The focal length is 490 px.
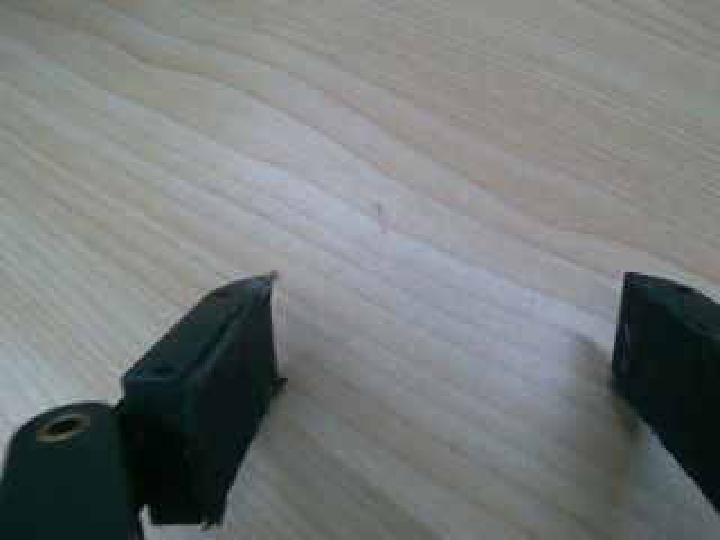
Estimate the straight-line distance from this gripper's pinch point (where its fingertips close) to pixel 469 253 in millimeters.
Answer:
15

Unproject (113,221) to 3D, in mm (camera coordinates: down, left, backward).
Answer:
(-13, 64, -134)

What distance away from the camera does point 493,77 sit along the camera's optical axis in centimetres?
14.8

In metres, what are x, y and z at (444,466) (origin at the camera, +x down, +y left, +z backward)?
(0.038, -0.016, -0.093)

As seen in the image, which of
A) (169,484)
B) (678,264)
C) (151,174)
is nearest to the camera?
(169,484)

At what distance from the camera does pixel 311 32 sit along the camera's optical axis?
0.164 meters

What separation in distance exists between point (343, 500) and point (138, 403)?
4.5 centimetres

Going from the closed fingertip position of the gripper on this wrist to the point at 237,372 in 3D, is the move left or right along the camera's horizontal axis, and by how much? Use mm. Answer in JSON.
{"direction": "left", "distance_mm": 38}

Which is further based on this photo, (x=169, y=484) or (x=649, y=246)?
(x=649, y=246)

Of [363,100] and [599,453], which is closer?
[599,453]

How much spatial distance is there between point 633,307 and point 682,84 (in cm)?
9.1

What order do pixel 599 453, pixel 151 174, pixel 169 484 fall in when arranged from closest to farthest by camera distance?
pixel 169 484 < pixel 599 453 < pixel 151 174

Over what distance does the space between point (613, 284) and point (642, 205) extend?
26 millimetres

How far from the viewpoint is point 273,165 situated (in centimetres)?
13.8

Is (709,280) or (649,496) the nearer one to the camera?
(649,496)

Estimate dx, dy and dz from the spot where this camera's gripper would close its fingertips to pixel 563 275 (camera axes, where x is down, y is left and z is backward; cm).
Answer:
(-0.5, -2.9, -0.1)

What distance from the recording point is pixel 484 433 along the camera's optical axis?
9.5cm

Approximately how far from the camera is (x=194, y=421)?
0.065 m

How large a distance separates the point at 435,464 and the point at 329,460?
0.021 meters

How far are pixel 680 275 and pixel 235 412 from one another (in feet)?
0.337

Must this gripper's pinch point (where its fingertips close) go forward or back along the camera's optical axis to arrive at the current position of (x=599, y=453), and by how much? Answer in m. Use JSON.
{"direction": "back", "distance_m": 0.020}

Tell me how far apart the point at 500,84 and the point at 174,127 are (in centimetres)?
9.9

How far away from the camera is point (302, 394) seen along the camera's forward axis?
0.342 feet

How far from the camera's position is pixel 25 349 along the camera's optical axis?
11.5 cm

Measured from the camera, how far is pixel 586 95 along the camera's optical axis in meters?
0.141

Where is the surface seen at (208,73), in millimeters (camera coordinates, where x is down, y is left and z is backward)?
(-63, 48, -160)

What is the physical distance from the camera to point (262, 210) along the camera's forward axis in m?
0.131
